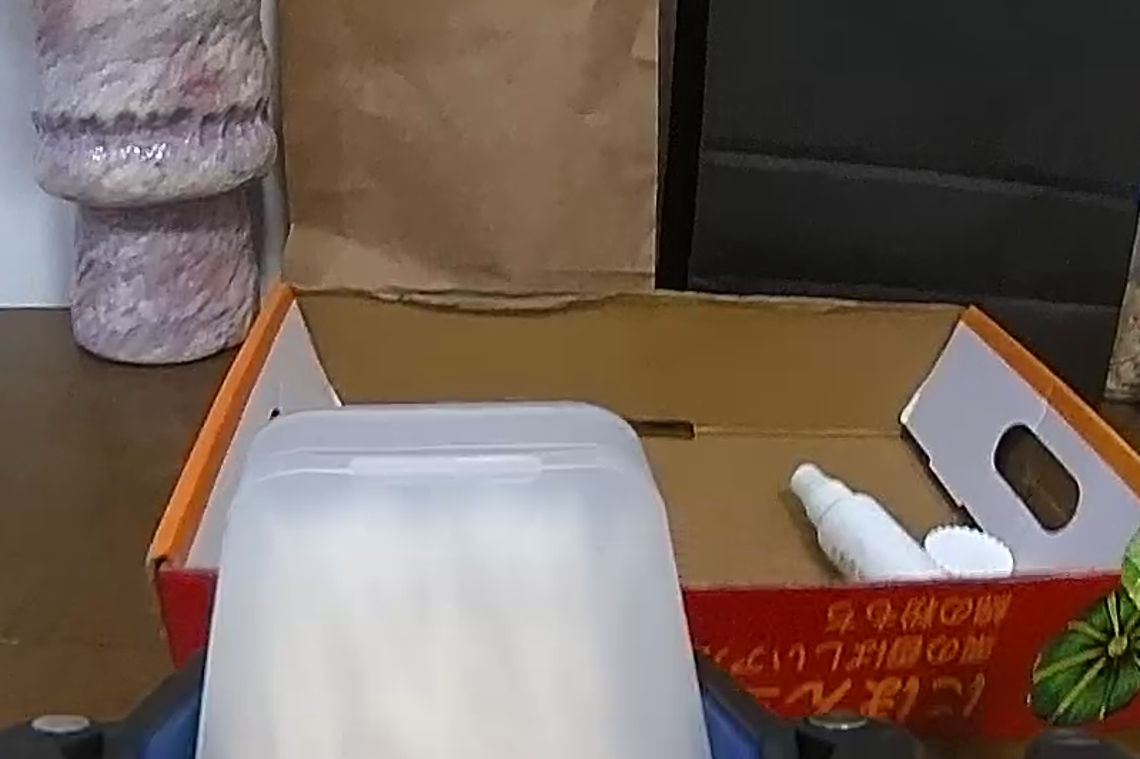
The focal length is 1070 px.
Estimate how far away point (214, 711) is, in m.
0.11
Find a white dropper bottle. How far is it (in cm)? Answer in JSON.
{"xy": [859, 538], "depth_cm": 37.2}
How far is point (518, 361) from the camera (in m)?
0.49
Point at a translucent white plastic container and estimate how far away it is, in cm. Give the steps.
Pixel: (455, 756)
Edges: (204, 695), (698, 702)
Span in the image = √((698 - 204)² + (702 - 695)²) = 494 px
True span ≈ 5.6 cm
Distance = focal length × true span / span in the image = 1070 × 5.6 / 494 = 12.1 cm
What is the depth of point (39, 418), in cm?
51.2
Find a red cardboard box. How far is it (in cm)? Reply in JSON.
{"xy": [915, 403], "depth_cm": 49.6}
